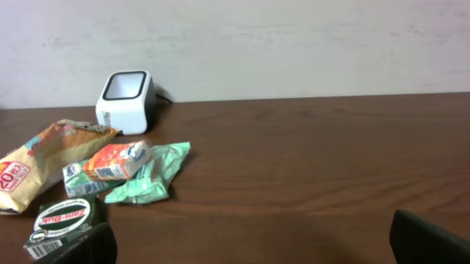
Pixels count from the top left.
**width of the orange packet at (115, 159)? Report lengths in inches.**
3.4 in

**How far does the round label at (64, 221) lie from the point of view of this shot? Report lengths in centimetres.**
29.7 cm

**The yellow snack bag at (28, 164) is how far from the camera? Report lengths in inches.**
12.9 in

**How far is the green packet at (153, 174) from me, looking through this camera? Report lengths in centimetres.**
33.9 cm

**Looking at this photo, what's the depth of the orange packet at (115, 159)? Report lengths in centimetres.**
32.7 cm

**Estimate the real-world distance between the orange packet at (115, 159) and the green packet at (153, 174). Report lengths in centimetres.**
4.8 cm

